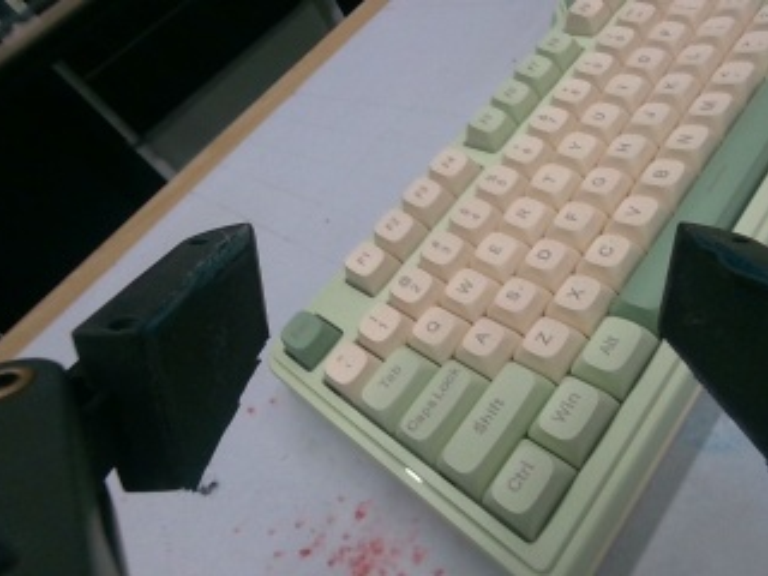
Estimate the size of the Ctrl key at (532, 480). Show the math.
Actual size ≈ 2.1 cm
Edges: (507, 521), (549, 454)
Size in pixels = sqrt((549 - 507)^2 + (521 - 454)^2) = 79 px
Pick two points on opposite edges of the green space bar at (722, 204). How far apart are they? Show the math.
Actual size ≈ 1.7 cm
Edges: (694, 185), (738, 215)
Size in pixels = sqrt((738 - 694)^2 + (215 - 185)^2) = 53 px
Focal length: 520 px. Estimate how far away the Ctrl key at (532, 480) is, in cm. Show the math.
Distance = focal length * actual size / size in pixels = 520 * 2.1 / 79 = 13.8 cm
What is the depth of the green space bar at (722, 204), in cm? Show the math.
Distance = focal length * actual size / size in pixels = 520 * 1.7 / 53 = 16.7 cm
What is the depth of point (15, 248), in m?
1.454
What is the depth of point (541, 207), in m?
0.198
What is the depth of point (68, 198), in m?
1.459
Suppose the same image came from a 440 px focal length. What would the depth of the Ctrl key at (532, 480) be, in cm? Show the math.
Distance = focal length * actual size / size in pixels = 440 * 2.1 / 79 = 11.7 cm
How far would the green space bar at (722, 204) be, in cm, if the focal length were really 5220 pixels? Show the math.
Distance = focal length * actual size / size in pixels = 5220 * 1.7 / 53 = 167.4 cm
